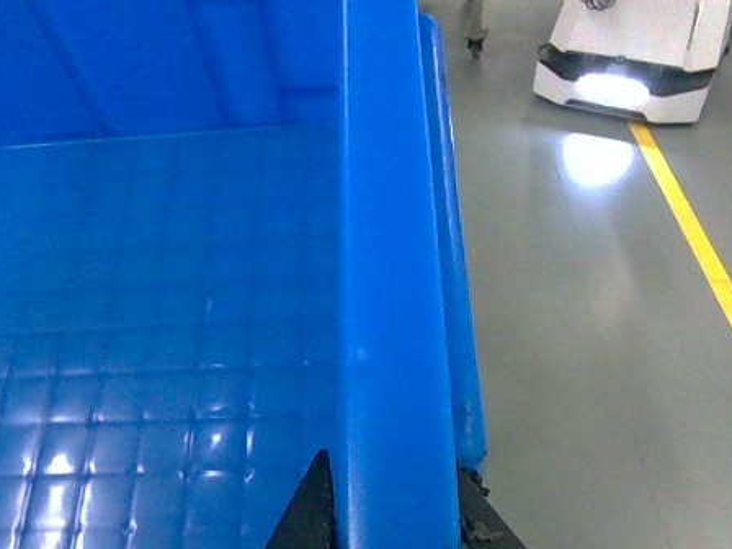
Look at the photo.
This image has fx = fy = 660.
[request] What depth would a depth sensor at the camera report for point (378, 178)?
a) 10.8 centimetres b) 5.7 centimetres
[reply] a
[request] Where along the depth axis is point (654, 499), counting from the camera?
a) 112.1 centimetres b) 53.4 centimetres c) 12.1 centimetres d) 25.5 centimetres
[reply] a
[request] From this vantage point, how far off is point (133, 236)?
a) 30.1 centimetres b) 12.0 centimetres c) 19.0 centimetres d) 47.8 centimetres
[reply] a
[request] Does the gap between the lens and point (430, 528) exceed 12 centimetres?
a) Yes b) No
[reply] b
[request] What is the depth value of point (219, 325)?
a) 13.6 centimetres b) 27.8 centimetres
[reply] b
